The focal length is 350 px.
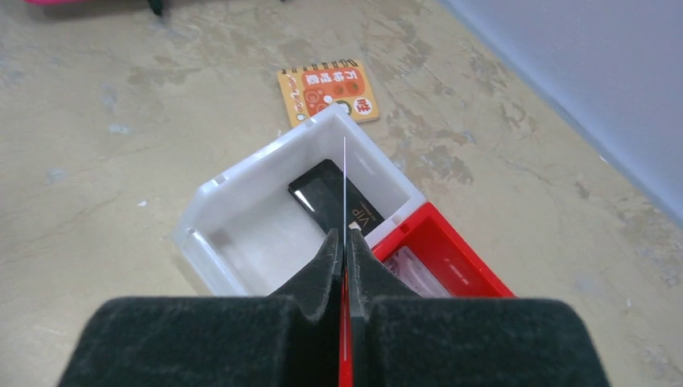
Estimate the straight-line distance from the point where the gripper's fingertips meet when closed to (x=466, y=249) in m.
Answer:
0.18

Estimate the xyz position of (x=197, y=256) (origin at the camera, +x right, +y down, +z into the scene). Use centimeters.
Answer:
(-12.3, 4.7, 28.6)

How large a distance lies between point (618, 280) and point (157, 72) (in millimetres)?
570

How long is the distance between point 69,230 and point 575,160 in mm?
568

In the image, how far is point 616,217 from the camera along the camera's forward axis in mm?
429

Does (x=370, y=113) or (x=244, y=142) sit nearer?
(x=244, y=142)

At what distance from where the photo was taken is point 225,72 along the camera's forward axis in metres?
0.40

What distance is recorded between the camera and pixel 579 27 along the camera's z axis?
427 mm

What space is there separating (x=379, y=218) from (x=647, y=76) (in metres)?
0.36

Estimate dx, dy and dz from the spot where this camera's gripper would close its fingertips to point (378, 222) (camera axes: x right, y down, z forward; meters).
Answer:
(0.032, 0.009, 0.205)

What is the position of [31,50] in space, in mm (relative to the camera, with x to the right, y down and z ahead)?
(-334, -157, 365)

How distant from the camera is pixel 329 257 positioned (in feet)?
0.35

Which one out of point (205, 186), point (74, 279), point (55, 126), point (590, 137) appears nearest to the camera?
point (205, 186)

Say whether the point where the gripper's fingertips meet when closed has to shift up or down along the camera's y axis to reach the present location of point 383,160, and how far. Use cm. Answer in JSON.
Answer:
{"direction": "up", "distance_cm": 4.9}

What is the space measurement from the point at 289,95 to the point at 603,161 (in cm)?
41.5

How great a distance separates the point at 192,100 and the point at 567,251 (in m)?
0.45

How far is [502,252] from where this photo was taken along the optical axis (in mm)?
381

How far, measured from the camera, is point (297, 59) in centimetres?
42.5

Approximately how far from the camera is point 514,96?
18.57 inches

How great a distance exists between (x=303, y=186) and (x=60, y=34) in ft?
1.04

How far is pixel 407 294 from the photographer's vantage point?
7.9cm

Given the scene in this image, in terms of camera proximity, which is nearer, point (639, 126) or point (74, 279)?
point (74, 279)

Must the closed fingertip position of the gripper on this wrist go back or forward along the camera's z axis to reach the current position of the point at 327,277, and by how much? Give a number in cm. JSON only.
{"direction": "back", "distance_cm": 5.9}

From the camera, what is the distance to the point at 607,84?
17.29 inches

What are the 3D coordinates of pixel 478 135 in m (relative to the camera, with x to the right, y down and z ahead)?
(0.162, -0.079, 0.434)

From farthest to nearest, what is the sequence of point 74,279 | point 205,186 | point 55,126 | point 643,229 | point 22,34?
point 643,229 → point 22,34 → point 55,126 → point 74,279 → point 205,186

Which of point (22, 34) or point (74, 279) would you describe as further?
point (22, 34)
